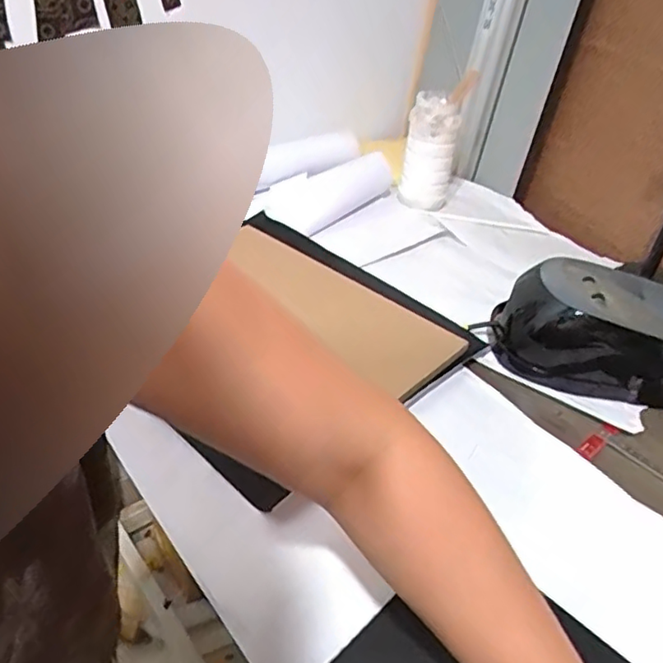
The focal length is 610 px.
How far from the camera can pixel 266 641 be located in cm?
39.5

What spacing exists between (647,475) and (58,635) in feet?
1.651

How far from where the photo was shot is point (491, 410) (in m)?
0.631

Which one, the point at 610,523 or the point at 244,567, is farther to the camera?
the point at 610,523

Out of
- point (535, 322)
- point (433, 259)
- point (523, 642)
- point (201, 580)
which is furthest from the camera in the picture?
point (433, 259)

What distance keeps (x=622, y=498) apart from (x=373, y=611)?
0.859 feet

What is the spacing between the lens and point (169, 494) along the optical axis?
48.8 cm

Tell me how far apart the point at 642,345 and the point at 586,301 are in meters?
0.074

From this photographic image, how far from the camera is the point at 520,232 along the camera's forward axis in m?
0.933

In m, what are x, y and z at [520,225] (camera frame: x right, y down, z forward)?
(0.295, -0.165, 0.945)

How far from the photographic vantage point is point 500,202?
39.73 inches

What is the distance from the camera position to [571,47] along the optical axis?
3.342 ft

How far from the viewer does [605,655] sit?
0.419m

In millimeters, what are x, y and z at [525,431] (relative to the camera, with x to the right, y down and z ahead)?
(194, 100, 607)

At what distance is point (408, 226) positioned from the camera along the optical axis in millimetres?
1009

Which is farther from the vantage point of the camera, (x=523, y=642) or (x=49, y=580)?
(x=523, y=642)

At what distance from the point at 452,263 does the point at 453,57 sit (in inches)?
15.04

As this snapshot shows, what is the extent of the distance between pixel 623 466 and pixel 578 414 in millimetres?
70

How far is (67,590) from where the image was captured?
24.4cm

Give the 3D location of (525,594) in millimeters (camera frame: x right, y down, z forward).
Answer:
(107, 146, 335)

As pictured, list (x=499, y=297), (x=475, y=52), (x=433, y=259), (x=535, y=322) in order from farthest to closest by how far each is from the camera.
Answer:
(x=475, y=52) → (x=433, y=259) → (x=499, y=297) → (x=535, y=322)

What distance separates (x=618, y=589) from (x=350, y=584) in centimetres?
28.0

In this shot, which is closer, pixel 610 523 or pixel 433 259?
pixel 610 523
